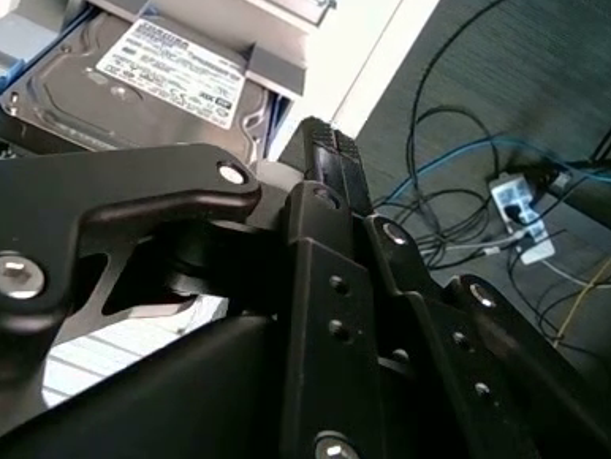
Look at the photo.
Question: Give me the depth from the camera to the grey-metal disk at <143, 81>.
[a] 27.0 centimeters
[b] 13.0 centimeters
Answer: [a]

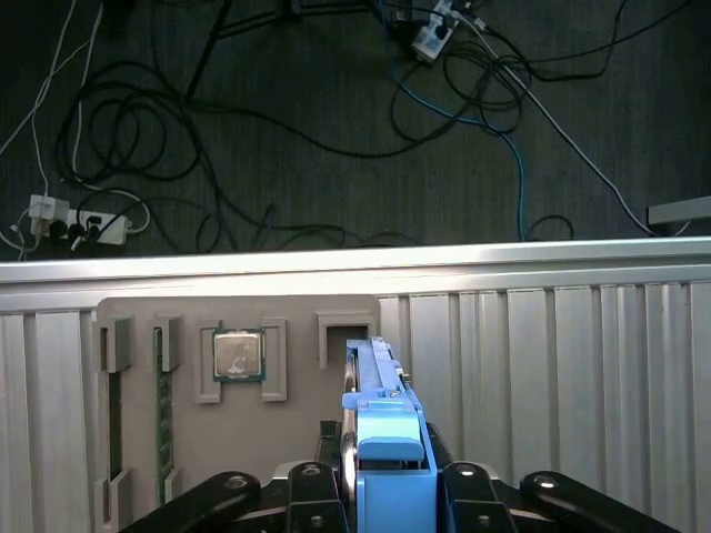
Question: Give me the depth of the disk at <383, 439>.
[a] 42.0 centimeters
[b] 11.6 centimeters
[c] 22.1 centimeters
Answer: [b]

